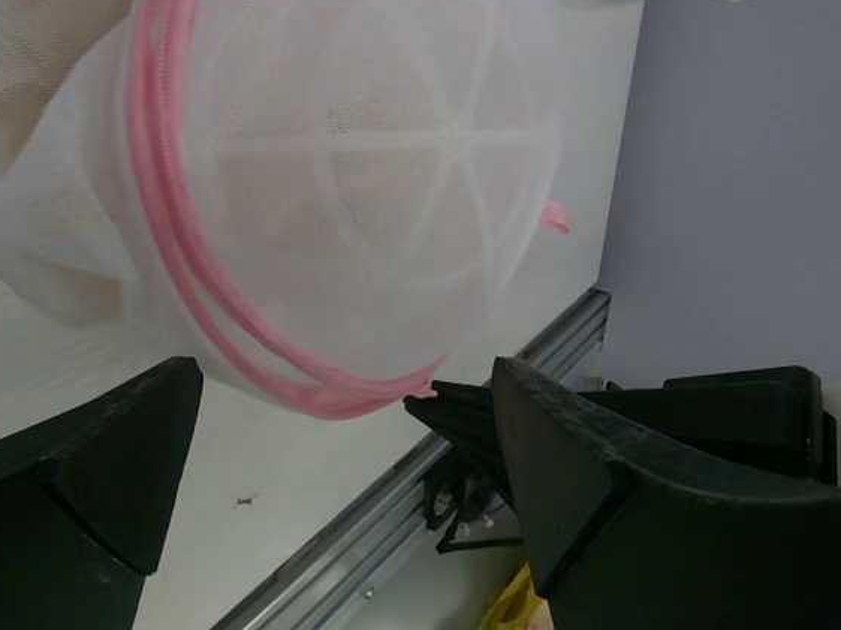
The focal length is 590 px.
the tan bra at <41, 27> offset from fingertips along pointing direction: 9.7 centimetres
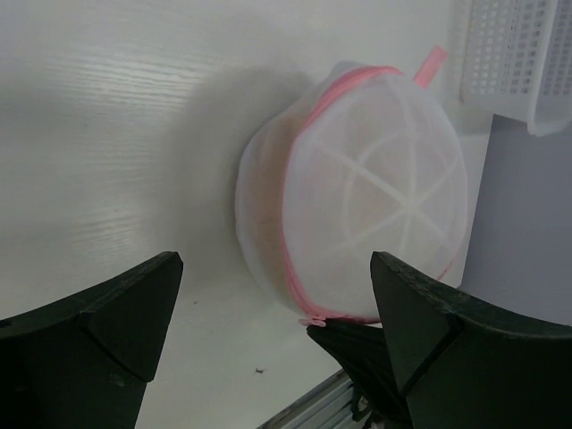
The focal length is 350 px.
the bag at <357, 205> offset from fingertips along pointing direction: 5.9 centimetres
